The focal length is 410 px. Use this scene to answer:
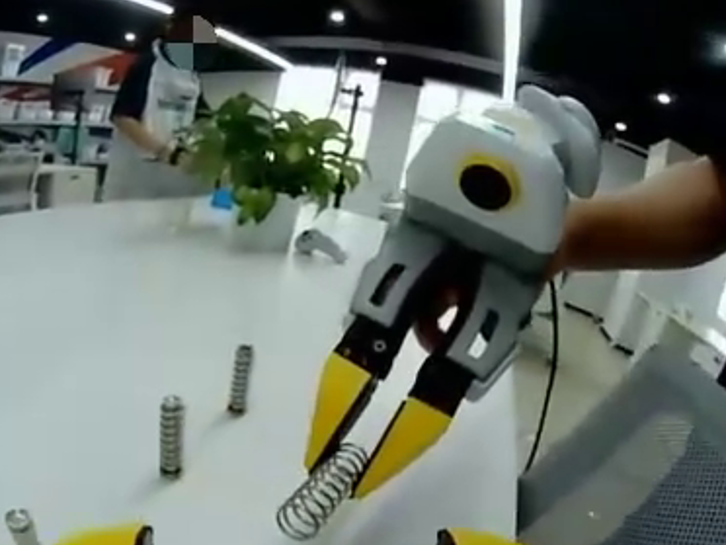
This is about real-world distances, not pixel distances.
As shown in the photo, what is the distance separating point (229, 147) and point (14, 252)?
46.4 centimetres

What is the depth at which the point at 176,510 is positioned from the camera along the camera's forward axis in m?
0.190

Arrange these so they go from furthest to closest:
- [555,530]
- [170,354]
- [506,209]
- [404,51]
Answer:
[404,51]
[170,354]
[555,530]
[506,209]

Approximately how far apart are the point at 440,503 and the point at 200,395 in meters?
0.208

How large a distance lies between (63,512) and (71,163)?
391.2 centimetres

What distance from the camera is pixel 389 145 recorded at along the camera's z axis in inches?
206.12

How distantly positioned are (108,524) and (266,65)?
599.7 centimetres

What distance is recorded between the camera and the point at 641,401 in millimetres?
253

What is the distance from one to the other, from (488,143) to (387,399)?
11.11 inches

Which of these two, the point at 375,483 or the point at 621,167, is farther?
the point at 621,167

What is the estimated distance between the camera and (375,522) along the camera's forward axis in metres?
0.224

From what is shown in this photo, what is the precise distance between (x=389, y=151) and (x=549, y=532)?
5294 mm

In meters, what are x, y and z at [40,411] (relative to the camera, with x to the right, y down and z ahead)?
(-0.238, 0.095, 0.224)

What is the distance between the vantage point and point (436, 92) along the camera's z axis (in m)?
5.034

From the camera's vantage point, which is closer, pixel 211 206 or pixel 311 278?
pixel 311 278

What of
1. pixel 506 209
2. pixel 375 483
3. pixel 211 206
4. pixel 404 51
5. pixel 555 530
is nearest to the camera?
pixel 375 483

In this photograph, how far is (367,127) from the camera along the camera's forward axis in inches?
206.38

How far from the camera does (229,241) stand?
867 mm

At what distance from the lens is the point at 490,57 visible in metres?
4.286

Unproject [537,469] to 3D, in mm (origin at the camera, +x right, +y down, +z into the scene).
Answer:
(159, 164, 309)

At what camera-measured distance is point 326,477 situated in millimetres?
147

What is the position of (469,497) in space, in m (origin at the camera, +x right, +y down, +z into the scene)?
(0.084, 0.161, 0.266)

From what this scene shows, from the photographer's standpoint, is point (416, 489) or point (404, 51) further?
point (404, 51)
